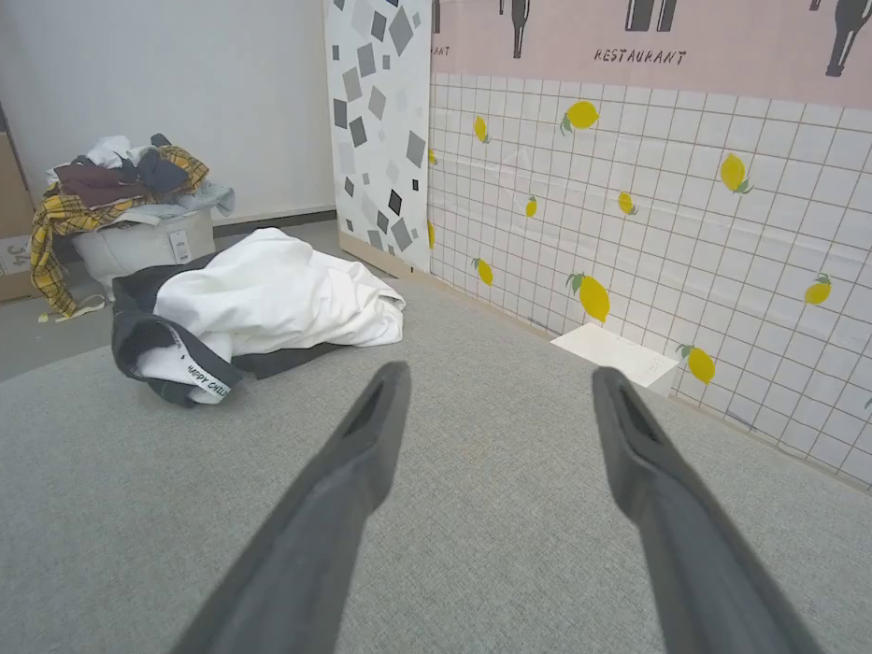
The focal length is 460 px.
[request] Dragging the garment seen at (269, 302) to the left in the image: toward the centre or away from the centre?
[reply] Away from the centre.
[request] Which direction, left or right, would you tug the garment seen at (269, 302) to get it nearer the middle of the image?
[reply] Right.
